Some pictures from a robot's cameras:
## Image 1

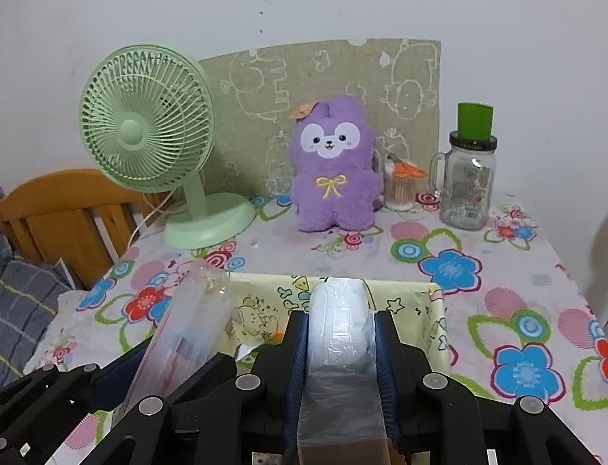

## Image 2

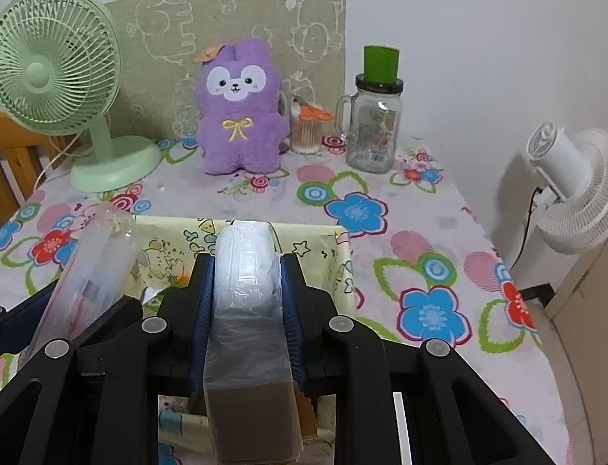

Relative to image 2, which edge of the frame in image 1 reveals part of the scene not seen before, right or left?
left
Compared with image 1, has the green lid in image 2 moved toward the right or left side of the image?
left
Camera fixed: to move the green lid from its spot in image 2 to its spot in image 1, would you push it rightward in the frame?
yes
